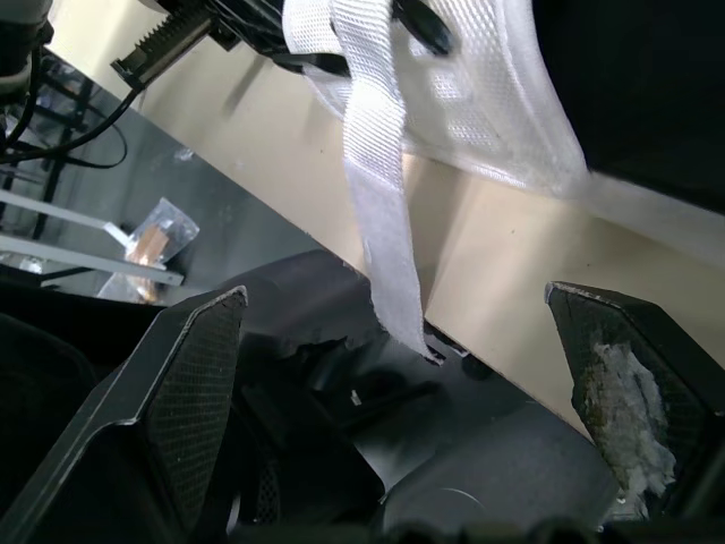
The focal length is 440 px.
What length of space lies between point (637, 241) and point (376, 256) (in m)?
0.08

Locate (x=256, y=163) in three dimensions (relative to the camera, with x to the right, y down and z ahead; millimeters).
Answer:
(-54, -55, 224)

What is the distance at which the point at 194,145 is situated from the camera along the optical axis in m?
0.27

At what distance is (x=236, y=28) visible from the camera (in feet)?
0.59

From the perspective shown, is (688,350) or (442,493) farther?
(442,493)

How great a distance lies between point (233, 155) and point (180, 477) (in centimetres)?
20.0

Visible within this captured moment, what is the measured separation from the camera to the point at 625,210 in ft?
0.38

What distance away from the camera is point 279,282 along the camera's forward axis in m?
0.44

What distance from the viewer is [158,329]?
0.244 ft

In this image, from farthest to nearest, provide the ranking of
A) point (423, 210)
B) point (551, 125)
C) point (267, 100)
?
point (267, 100), point (423, 210), point (551, 125)

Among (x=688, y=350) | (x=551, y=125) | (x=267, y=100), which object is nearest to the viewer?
(x=688, y=350)

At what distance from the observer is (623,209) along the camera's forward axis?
0.12 metres

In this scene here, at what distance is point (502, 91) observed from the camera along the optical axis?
94mm

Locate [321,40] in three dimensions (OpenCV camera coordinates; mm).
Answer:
(-13, -70, 132)

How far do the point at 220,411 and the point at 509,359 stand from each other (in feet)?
0.27

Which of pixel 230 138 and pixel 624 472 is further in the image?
pixel 230 138

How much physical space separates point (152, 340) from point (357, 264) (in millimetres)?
105

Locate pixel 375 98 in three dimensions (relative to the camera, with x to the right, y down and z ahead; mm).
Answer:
(3, -43, 108)

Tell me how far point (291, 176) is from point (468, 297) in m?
0.11

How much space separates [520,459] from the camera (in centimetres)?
26.8

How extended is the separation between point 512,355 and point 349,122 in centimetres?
8.0

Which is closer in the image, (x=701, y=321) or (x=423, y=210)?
(x=701, y=321)

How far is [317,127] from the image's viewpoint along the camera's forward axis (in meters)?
0.20
